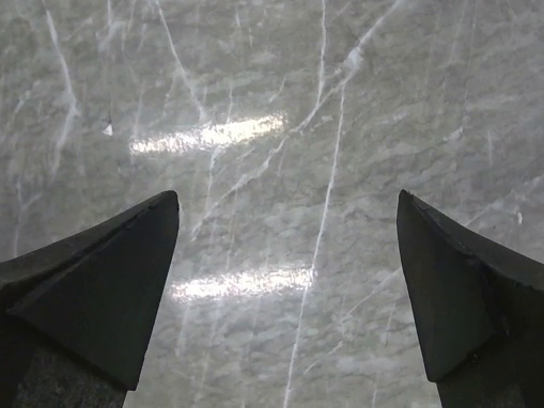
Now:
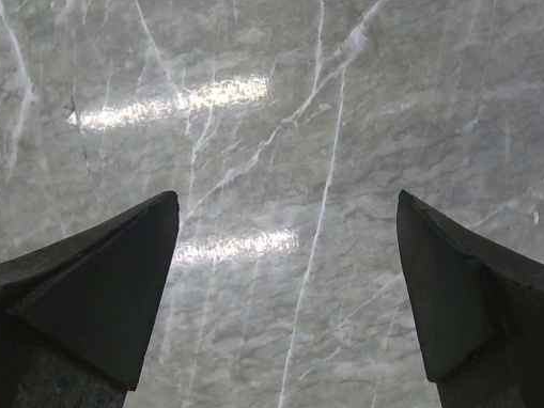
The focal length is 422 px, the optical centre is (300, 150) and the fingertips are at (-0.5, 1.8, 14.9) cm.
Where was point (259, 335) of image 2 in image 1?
[268, 329]
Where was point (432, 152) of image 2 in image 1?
[422, 158]
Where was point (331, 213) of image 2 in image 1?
[333, 213]
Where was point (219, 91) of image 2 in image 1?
[236, 105]
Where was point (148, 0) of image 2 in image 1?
[177, 29]
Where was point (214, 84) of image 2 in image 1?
[231, 100]
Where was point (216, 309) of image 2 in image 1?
[228, 303]
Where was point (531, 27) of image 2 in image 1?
[506, 47]
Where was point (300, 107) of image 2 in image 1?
[306, 119]
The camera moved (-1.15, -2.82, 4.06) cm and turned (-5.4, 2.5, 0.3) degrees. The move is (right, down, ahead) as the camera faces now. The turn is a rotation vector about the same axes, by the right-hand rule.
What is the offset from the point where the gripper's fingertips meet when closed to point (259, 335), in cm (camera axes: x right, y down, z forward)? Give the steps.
Same point in image 1: (268, 329)
Lens distortion: small
With the camera's turn undone = (268, 329) rotated by (5.4, -2.5, -0.3) degrees = (252, 285)
Shift in y = 285 − 335 = -50 px
Pixels from centre = 285 − 150 = 135 px
Depth = (focal length × move down − pixels from centre × move ahead) ÷ shift = (422 × (-2.82) − 135 × 4.06) ÷ (-50) = (-1190.04 − 548.1) ÷ (-50) = -1738.14 ÷ (-50) = 34.8 cm
Right of the camera = (x − centre x) × depth ÷ focal length = (259 − 300) × 34.8 ÷ 422 = -3.4 cm
Down from the camera = (y − centre y) × depth ÷ focal length = (335 − 150) × 34.8 ÷ 422 = 15.3 cm
From the fingertips = (right, down, depth) − fingertips = (-3.4, 15.3, 34.8) − (-0.5, 1.8, 14.9) = (-2.9, 13.5, 19.9) cm
If I closed now, would that point be between the fingertips? no
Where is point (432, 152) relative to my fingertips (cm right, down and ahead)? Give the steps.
Same point in image 1: (422, 158)
Lens distortion: small
With the camera's turn undone = (422, 158) rotated by (5.4, -2.5, -0.3) degrees = (403, 118)
Shift in y = 118 − 152 = -34 px
Pixels from centre = 118 − 150 = -32 px
Depth = (focal length × move down − pixels from centre × move ahead) ÷ shift = (422 × (-2.82) − (-32) × 4.06) ÷ (-34) = (-1190.04 − (-129.92)) ÷ (-34) = -1060.12 ÷ (-34) = 31.2 cm
Right of the camera = (x − centre x) × depth ÷ focal length = (432 − 300) × 31.2 ÷ 422 = 9.8 cm
Down from the camera = (y − centre y) × depth ÷ focal length = (152 − 150) × 31.2 ÷ 422 = 0.1 cm
From the fingertips = (right, down, depth) − fingertips = (9.8, 0.1, 31.2) − (-0.5, 1.8, 14.9) = (10.3, -1.7, 16.3) cm
If I closed now, would that point be between the fingertips? no
